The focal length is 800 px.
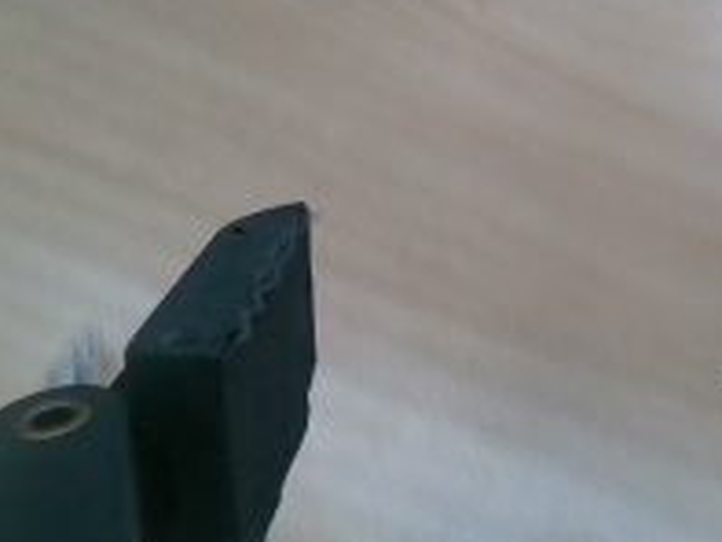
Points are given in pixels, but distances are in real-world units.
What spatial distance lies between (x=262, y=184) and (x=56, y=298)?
0.168 ft

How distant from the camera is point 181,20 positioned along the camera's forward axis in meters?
0.230

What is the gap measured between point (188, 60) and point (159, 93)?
14 millimetres

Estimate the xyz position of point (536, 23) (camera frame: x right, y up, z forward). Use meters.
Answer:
(0.051, 0.072, 0.224)

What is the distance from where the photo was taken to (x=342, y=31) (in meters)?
0.225

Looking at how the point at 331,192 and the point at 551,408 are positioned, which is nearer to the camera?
the point at 551,408

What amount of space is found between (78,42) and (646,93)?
15.7 cm

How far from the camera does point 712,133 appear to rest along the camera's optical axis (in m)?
0.198

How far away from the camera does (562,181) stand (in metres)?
0.191

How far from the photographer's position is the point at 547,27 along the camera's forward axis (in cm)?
22.2

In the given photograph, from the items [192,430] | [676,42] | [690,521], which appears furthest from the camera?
[676,42]

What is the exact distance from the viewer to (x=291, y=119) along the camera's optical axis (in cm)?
20.8

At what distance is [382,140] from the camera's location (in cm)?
20.2

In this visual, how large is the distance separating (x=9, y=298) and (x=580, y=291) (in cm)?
12.4

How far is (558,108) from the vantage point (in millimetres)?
205

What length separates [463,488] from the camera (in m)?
0.153

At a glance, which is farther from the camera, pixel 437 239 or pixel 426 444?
pixel 437 239

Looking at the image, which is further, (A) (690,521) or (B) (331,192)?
(B) (331,192)

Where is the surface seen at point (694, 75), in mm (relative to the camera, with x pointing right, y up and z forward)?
(93, 55, 210)

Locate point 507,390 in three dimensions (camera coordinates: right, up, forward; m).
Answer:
(0.030, -0.024, 0.163)

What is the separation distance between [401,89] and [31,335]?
106 millimetres

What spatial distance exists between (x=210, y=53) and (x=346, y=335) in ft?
0.318

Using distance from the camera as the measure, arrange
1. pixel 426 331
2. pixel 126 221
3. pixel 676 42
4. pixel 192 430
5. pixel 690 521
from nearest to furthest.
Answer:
pixel 192 430 → pixel 690 521 → pixel 426 331 → pixel 126 221 → pixel 676 42
